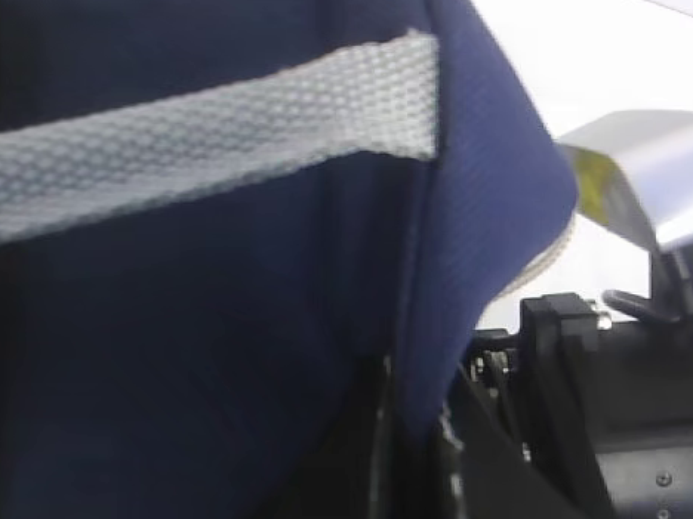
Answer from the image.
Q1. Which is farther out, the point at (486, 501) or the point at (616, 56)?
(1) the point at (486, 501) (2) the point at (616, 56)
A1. 2

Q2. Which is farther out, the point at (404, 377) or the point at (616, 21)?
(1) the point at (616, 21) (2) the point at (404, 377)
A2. 1

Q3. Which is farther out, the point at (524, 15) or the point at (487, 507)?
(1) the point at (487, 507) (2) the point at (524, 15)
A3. 2

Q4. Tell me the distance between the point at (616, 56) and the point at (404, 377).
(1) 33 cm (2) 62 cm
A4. 2

